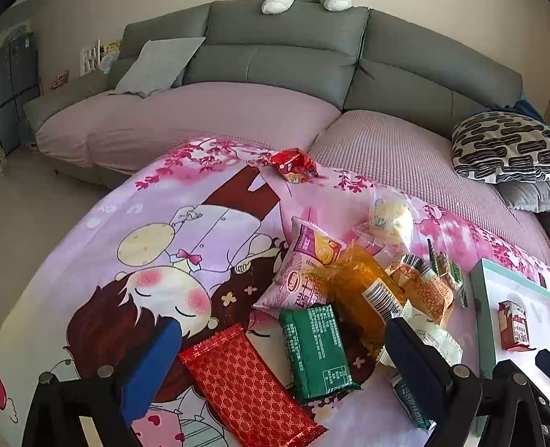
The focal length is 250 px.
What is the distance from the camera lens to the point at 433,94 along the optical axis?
0.702 metres

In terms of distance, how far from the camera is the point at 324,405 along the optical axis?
152mm

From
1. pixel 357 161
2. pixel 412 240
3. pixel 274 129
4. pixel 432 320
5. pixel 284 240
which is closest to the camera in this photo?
pixel 432 320

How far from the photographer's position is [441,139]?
0.663 metres

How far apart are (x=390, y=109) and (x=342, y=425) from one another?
37.91 inches

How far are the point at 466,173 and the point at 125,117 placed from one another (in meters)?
0.992

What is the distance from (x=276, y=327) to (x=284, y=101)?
728mm

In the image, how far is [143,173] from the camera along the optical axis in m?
0.336

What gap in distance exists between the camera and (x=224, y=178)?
0.342m

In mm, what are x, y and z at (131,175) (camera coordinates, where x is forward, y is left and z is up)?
(652, 441, 159)

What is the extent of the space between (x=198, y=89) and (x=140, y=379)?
968 millimetres

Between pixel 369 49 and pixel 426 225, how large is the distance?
0.896 m

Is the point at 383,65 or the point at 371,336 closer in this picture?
the point at 371,336

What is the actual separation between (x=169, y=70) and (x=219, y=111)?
60.2 cm

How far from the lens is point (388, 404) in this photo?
14.8 centimetres

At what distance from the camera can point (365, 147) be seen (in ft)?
1.645

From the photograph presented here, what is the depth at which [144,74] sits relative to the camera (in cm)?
89.1

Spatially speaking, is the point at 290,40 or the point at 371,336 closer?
the point at 371,336

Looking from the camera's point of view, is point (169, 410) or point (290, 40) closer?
point (169, 410)

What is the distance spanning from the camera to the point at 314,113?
712 millimetres

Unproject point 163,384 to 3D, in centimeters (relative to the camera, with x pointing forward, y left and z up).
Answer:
(14.9, 9.0, -12.4)

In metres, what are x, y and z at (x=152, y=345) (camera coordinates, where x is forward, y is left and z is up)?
(0.078, 0.048, -0.046)

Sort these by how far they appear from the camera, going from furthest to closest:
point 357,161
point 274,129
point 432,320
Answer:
point 274,129 → point 357,161 → point 432,320
